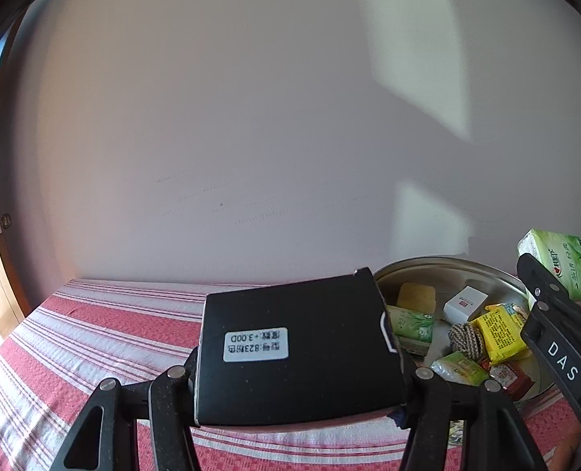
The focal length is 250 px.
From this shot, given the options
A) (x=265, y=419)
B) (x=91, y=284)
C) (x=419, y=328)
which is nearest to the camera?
(x=265, y=419)

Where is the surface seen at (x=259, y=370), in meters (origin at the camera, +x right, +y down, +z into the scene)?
(-0.010, 0.043, 0.072)

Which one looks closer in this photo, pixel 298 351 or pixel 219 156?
pixel 298 351

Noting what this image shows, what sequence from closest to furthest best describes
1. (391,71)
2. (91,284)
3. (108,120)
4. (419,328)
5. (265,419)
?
1. (265,419)
2. (419,328)
3. (391,71)
4. (108,120)
5. (91,284)

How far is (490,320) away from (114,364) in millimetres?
456

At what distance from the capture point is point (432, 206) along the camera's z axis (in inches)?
13.97

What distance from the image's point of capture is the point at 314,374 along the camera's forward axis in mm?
69

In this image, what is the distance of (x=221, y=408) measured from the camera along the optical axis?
0.06 m

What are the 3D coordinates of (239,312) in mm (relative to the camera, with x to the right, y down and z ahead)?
(-20, 29, 91)

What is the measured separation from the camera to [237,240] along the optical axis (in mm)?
405

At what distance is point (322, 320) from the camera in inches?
3.20

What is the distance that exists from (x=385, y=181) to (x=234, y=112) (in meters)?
0.25

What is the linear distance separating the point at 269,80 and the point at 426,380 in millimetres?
383

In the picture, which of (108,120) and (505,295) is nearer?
(505,295)

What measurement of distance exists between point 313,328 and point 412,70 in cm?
39.5

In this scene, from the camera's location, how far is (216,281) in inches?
17.04

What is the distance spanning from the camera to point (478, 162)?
1.046 feet

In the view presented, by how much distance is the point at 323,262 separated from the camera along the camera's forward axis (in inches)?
15.91

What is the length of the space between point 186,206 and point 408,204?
0.36m

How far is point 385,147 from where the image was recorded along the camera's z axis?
1.100 feet

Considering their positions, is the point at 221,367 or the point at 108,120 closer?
the point at 221,367

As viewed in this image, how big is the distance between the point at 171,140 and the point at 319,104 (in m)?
0.24

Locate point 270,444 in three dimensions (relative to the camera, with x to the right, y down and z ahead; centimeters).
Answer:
(-1.8, 17.3, 15.3)
